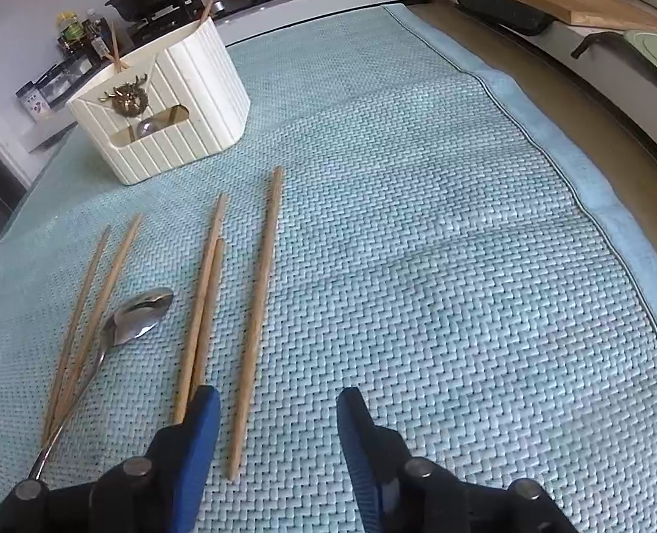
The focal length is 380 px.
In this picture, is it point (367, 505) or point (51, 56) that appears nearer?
point (367, 505)

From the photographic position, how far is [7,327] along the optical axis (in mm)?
296

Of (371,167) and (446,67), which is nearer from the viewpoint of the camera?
(371,167)

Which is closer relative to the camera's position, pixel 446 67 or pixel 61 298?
pixel 61 298

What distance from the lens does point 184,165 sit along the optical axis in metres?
0.37

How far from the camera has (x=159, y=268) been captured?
0.27m

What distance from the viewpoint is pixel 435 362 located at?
178 mm

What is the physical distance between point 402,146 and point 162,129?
23.2 cm

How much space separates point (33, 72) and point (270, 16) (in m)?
0.76

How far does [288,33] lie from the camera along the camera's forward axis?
0.60 metres

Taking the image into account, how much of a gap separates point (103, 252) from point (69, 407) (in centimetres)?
16.5

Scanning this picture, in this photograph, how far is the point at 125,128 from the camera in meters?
0.33

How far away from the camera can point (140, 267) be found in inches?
10.94

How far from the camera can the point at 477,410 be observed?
0.16 meters

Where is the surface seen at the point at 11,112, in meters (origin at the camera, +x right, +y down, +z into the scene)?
(-0.800, -0.435, 0.651)

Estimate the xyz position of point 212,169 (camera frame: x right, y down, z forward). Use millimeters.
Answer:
(-114, -99, 353)

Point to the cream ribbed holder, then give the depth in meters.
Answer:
(167, 118), 0.326 meters

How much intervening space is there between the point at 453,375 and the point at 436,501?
0.12 metres
